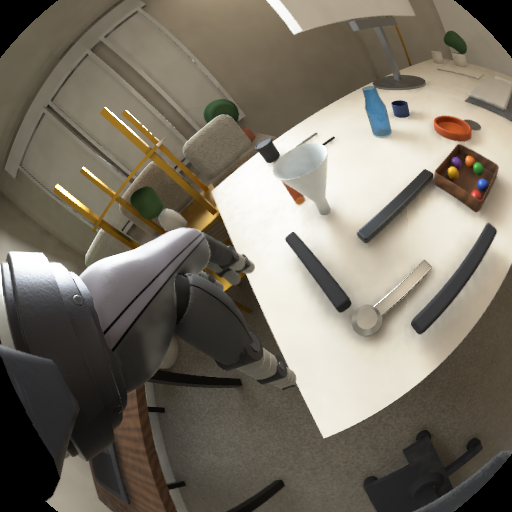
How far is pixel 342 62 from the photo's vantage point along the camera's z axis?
4.042ft

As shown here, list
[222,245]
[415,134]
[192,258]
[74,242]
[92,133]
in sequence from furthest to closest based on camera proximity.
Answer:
[74,242], [92,133], [415,134], [222,245], [192,258]

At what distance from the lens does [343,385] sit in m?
0.221

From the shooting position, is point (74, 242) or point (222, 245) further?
point (74, 242)

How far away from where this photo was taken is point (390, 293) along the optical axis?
0.791 ft

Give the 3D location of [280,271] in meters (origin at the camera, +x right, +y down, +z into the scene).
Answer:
(0.050, 0.032, 0.396)

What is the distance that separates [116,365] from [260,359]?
0.239 ft

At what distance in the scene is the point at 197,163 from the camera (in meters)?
1.102

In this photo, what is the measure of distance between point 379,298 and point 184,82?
1.862 meters

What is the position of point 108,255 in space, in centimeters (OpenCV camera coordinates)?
(-111.2, -0.4, 117.9)

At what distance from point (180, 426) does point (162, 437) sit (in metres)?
0.345

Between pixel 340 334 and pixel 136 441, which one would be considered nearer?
pixel 340 334

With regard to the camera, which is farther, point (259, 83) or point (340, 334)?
point (259, 83)

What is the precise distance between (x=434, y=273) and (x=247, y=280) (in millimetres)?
1305

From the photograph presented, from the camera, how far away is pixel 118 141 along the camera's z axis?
46.18 inches

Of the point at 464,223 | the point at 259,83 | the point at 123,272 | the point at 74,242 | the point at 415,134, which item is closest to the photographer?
the point at 123,272

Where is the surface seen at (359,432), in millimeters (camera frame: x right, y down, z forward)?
(489, 834, 556)

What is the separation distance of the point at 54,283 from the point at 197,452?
169.8 centimetres

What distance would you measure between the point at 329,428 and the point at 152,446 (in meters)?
0.587

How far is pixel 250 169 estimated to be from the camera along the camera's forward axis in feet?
2.368

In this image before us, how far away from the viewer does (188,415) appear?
1082mm

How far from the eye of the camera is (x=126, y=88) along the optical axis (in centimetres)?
90.5

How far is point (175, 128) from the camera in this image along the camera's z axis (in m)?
1.335
